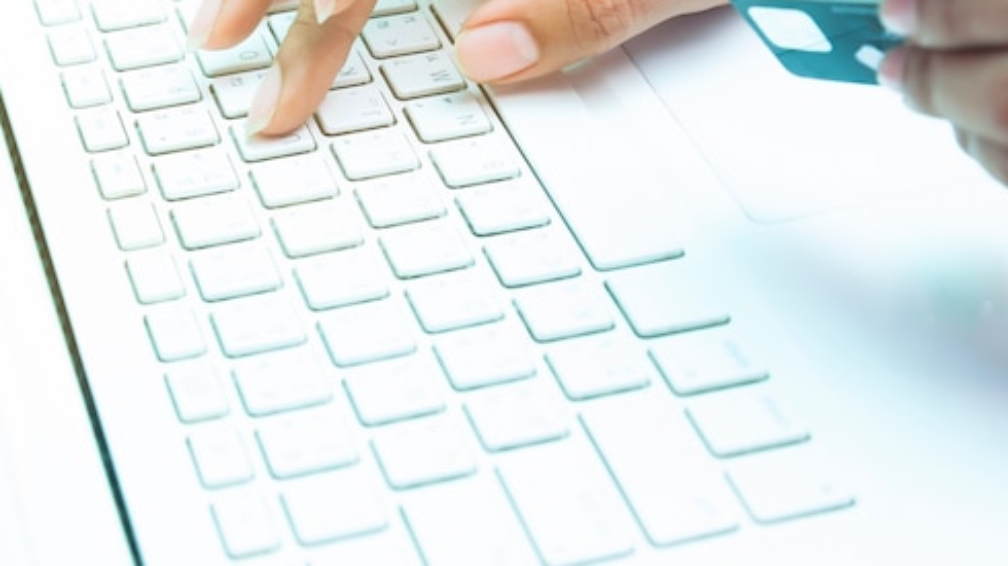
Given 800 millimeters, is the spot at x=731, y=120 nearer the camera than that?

yes

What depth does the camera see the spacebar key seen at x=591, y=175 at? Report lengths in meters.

0.543 meters

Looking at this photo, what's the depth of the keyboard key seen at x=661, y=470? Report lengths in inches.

18.6 inches

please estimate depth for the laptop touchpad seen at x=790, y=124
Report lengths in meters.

0.565 meters

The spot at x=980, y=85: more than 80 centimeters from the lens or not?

no

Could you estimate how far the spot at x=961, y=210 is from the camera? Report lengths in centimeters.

53.9 centimeters

